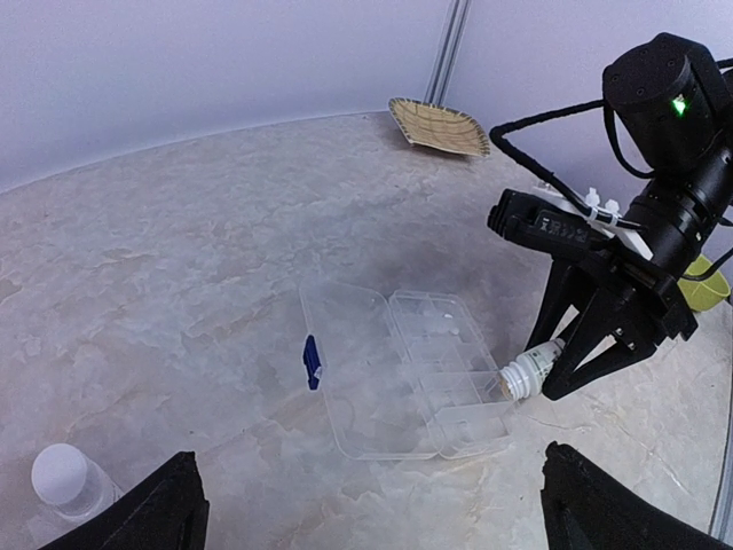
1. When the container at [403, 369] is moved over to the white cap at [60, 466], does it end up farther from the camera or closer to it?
closer
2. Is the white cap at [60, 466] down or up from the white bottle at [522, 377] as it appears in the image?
down
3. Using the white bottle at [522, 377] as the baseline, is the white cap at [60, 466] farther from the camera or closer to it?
closer
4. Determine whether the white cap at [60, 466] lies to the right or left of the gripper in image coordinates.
left
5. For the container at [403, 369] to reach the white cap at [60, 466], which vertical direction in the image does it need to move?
down
